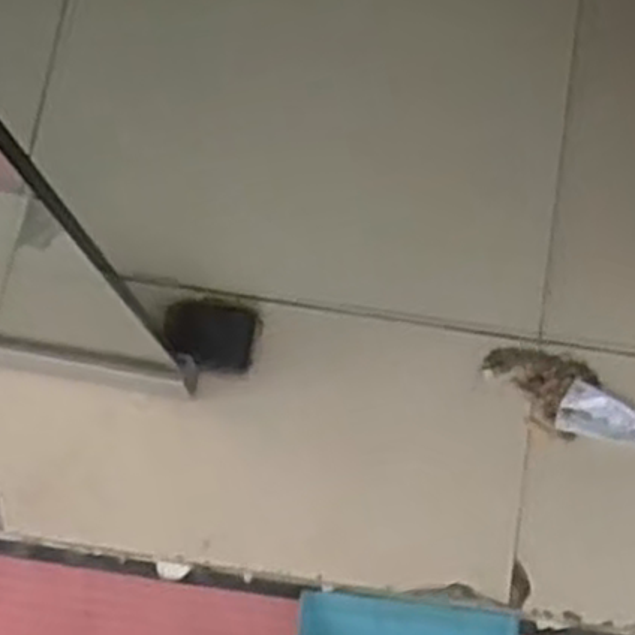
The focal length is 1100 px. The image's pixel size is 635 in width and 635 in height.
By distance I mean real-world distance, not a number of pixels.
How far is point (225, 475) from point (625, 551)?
441 millimetres

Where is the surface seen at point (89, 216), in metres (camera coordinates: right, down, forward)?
(-0.261, -0.116, 1.288)

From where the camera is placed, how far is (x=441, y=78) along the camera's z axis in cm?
137.7

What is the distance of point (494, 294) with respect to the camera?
4.025 feet

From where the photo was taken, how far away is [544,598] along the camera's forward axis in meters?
1.16

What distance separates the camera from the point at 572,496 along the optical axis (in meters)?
1.18

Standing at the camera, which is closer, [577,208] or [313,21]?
[577,208]

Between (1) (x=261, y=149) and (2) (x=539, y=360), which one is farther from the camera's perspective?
(1) (x=261, y=149)

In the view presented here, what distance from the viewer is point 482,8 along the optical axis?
4.518ft

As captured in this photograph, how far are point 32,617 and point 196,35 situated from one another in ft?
2.37

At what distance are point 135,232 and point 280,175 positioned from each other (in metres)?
0.19

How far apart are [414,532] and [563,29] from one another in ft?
2.07

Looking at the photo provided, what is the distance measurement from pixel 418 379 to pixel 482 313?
4.12 inches

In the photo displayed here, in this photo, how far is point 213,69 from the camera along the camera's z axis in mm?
1397

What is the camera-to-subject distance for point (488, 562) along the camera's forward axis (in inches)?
45.86

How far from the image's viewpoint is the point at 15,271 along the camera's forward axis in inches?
46.98

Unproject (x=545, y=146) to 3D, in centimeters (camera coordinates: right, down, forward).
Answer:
(26.9, -20.2, 128.4)

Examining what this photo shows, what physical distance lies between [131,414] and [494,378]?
396 mm

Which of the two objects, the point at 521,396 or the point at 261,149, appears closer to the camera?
the point at 521,396

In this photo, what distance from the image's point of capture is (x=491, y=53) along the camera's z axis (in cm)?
136.1

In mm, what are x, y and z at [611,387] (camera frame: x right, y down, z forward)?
(326, 77, 1199)
